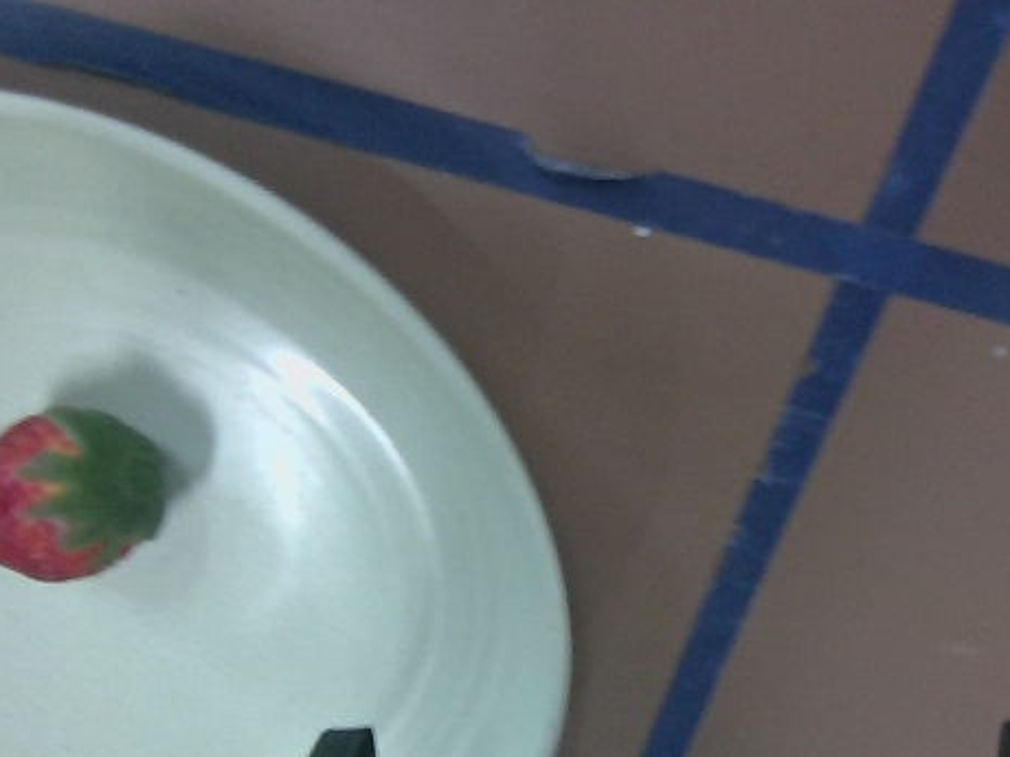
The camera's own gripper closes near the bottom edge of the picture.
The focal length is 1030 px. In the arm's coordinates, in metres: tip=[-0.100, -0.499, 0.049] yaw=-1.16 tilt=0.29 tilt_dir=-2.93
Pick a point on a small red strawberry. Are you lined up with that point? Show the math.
Small red strawberry: at (69, 483)
Going straight down, the gripper lands at: (687, 557)
Gap right in the image ≈ -0.107 m
Gap up in the image ≈ 0.030 m
Image right, in the arm's axes = (cos(yaw), sin(yaw)) = (cos(-1.16), sin(-1.16)) = (0.399, -0.917)
Image up, in the arm's axes = (-sin(yaw), cos(yaw)) = (0.917, 0.399)
Move = gap right × image right + gap up × image up = -0.107 × (0.399, -0.917) + 0.030 × (0.917, 0.399) = (-0.015, 0.110) m
Target = tip + move = (-0.100, -0.499) + (-0.015, 0.110) = (-0.115, -0.389) m
Distance to move = √((-0.015)² + 0.110²) = 0.111 m
Lined up (within 0.02 m)? 0.111 ≥ 0.02, so no
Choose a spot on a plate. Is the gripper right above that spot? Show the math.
Plate: at (352, 567)
Going straight down, the gripper lands at: (687, 557)
Gap right in the image ≈ -0.068 m
Gap up in the image ≈ 0.000 m
Image right, in the arm's axes = (cos(yaw), sin(yaw)) = (cos(-1.16), sin(-1.16)) = (0.399, -0.917)
Image up, in the arm's axes = (-sin(yaw), cos(yaw)) = (0.917, 0.399)
Move = gap right × image right + gap up × image up = -0.068 × (0.399, -0.917) + 0.000 × (0.917, 0.399) = (-0.027, 0.062) m
Target = tip + move = (-0.100, -0.499) + (-0.027, 0.062) = (-0.127, -0.437) m
Distance to move = √((-0.027)² + 0.062²) = 0.068 m
Lined up (within 0.02 m)? 0.068 ≥ 0.02, so no
